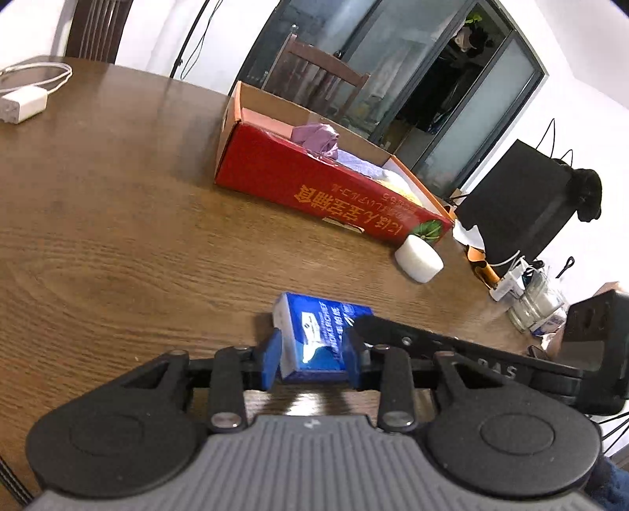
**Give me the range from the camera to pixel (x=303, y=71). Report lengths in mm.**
Around 1257 millimeters.

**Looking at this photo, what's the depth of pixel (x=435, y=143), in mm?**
Estimated at 2335 millimeters.

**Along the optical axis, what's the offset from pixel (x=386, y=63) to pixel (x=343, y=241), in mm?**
Around -1463 millimeters, I think.

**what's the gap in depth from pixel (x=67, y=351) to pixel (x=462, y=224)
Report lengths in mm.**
Looks like 665 millimeters.

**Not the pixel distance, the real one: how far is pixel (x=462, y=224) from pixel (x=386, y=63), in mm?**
That's roughly 1733 millimeters.

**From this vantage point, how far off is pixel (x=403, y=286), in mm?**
Maybe 331 millimeters.

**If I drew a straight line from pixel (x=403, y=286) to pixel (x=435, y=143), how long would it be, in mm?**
It comes to 2495 millimeters.

